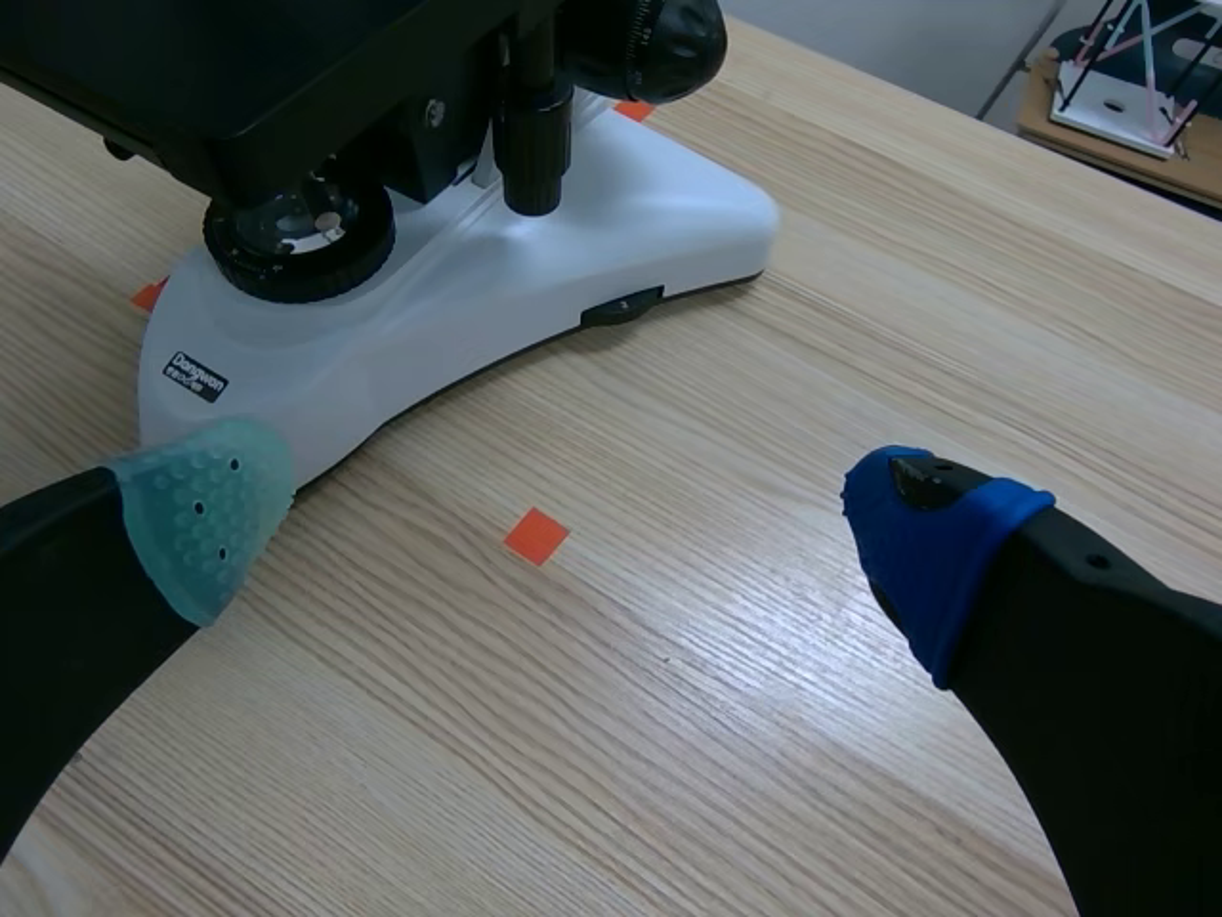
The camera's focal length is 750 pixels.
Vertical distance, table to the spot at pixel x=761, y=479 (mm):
0
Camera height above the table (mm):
278
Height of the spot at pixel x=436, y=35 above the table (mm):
172
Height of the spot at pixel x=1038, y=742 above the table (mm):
196
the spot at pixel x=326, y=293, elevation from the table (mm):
76
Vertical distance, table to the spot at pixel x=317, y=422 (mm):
46
